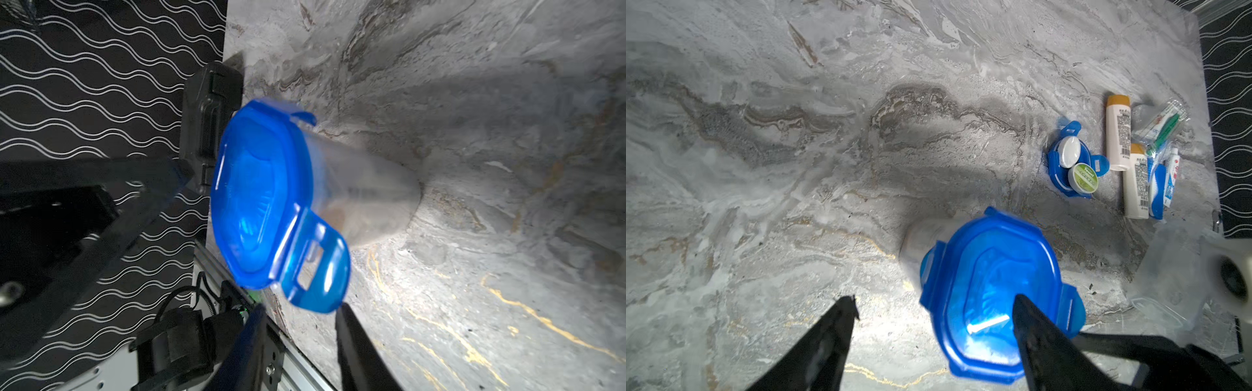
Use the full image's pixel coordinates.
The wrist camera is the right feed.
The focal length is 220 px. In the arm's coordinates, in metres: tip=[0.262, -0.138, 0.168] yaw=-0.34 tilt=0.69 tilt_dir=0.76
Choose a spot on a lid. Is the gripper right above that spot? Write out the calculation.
Lid: at (992, 288)
Spot straight below the gripper: (922, 295)
Offset right in the image: about 0.039 m
Offset up in the image: about 0.001 m
Image right, in the arm's axes = (cos(yaw), sin(yaw)) = (cos(-0.34), sin(-0.34)) = (0.943, -0.333)
Image up, in the arm's axes = (-sin(yaw), cos(yaw)) = (0.333, 0.943)
Move = offset right * image right + offset up * image up = 0.039 * (0.943, -0.333) + 0.001 * (0.333, 0.943) = (0.037, -0.012) m
Goal = tip + move = (0.262, -0.138) + (0.037, -0.012) = (0.299, -0.150) m
Distance to move = sqrt(0.037^2 + (-0.012)^2) = 0.039 m
Lined up (within 0.02 m)? 0.039 >= 0.02, so no
